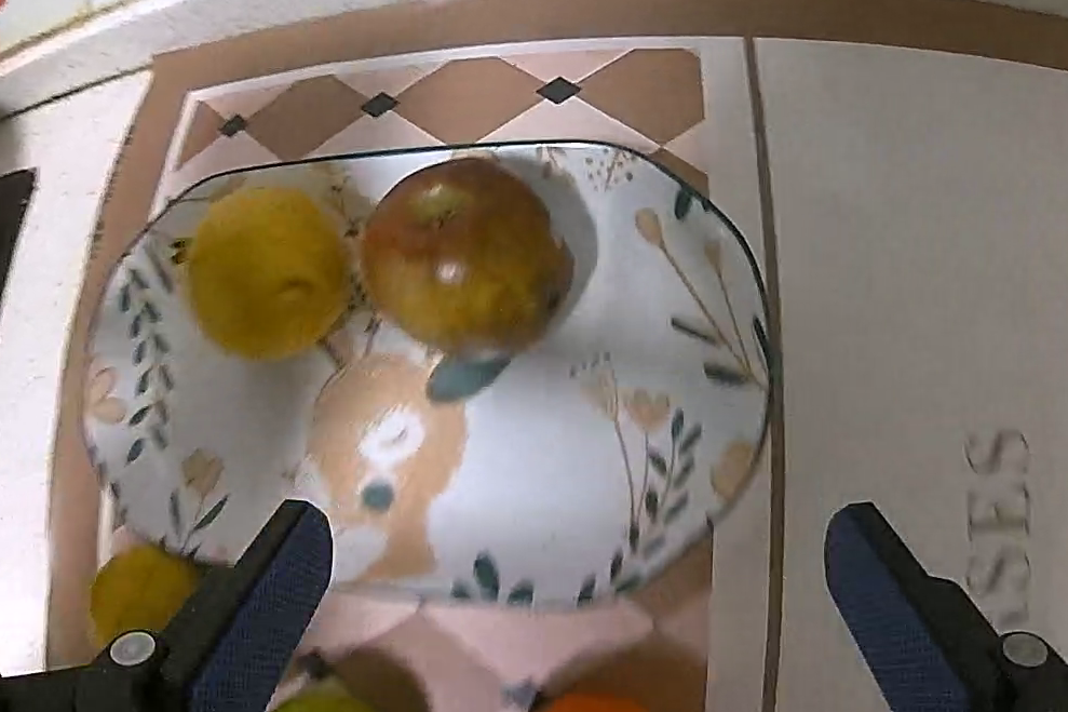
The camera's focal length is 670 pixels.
### If the yellow fruit located at (270, 273) were nudged slightly to the left from the camera's view, would the yellow fruit located at (270, 273) and the red-brown apple end up further apart or closer together? Return JSON.
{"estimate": "further apart"}

### In a copy of this image mirrored left-to-right, is the red-brown apple to the right or left of the yellow fruit located at (270, 273)? Return JSON.
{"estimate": "left"}

